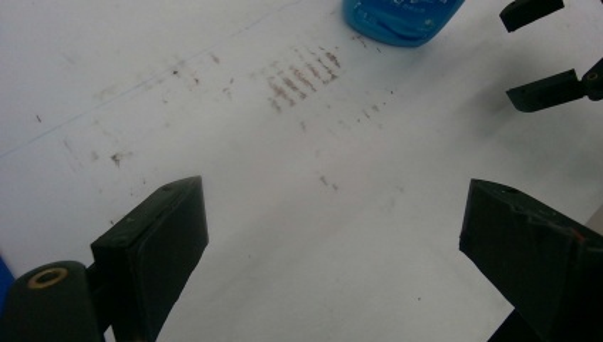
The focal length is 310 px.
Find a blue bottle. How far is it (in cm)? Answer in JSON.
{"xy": [400, 23], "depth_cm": 24.6}
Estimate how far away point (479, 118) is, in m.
0.269
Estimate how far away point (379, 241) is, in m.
0.225
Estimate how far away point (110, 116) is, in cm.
21.5
